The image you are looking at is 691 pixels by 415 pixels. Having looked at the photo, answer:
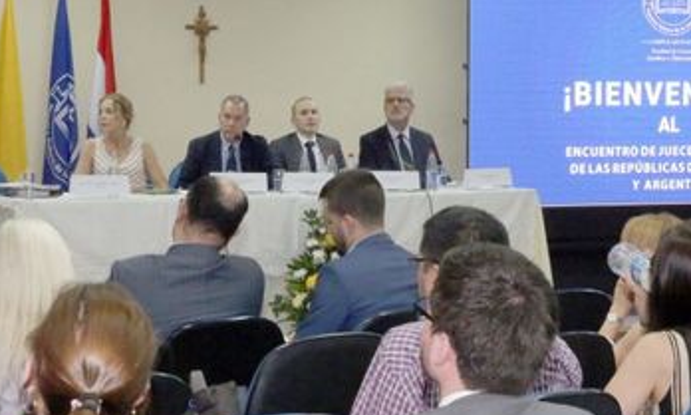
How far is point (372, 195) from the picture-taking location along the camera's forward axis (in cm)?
542

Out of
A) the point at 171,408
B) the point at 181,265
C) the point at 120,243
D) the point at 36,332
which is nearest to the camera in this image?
the point at 36,332

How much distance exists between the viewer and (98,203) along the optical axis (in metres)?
7.66

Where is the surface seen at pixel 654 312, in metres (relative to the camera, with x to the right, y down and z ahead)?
(0.75, 0.26, 3.86)

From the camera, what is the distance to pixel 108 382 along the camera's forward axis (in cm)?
239

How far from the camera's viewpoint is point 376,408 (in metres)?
3.35

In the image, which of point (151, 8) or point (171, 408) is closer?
point (171, 408)

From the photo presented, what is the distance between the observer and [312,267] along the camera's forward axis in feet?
24.8

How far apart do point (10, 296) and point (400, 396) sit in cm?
91

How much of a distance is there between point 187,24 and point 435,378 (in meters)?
9.11

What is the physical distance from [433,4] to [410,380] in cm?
952

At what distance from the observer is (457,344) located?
2642 mm

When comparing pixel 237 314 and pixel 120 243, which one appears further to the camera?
pixel 120 243

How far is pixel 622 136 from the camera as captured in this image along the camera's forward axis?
39.6 ft

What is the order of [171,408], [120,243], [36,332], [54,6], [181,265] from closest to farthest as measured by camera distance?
[36,332]
[171,408]
[181,265]
[120,243]
[54,6]

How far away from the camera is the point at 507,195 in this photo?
8847mm

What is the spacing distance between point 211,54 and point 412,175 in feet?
11.3

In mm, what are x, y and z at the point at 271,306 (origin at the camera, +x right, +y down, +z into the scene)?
(-368, 491, 7801)

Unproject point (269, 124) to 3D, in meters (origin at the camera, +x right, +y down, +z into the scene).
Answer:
(-0.58, -0.63, 11.96)

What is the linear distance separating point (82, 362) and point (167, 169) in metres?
9.33

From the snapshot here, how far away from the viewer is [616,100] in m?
12.1

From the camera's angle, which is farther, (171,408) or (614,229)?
(614,229)

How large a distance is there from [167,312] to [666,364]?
73.4 inches
